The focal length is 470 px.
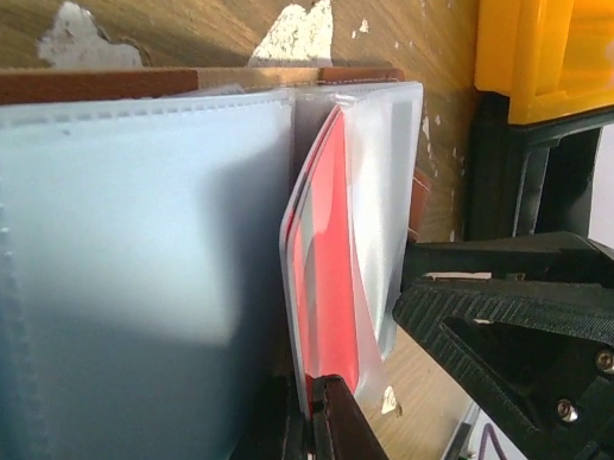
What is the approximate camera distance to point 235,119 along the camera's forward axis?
0.071 m

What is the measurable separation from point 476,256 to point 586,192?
0.264 m

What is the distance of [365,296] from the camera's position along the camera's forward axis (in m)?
0.122

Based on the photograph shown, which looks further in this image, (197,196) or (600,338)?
(600,338)

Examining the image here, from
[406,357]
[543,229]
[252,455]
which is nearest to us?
[252,455]

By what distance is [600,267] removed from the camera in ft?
0.561

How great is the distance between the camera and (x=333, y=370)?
10.4cm

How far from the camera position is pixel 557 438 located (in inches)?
5.66

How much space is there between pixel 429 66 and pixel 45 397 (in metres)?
0.177

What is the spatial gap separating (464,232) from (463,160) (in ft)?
0.213

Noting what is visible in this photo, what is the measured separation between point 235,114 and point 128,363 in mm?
39

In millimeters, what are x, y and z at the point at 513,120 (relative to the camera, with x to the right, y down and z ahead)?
(109, -58, 246)

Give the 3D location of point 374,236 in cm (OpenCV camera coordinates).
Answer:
(1.8, 0.2, 12.7)

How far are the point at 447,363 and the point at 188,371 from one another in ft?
0.345

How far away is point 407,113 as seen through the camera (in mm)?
132

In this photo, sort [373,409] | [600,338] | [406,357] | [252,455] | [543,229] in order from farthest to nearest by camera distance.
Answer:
[543,229], [406,357], [373,409], [600,338], [252,455]

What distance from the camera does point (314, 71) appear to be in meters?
0.107

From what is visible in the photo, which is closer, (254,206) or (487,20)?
(254,206)

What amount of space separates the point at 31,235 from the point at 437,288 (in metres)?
0.119

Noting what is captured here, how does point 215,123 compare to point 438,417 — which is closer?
point 215,123

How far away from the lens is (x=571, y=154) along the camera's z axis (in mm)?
400

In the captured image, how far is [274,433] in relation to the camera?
0.068m

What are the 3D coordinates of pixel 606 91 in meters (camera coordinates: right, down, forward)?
(0.159, -0.073, 0.246)
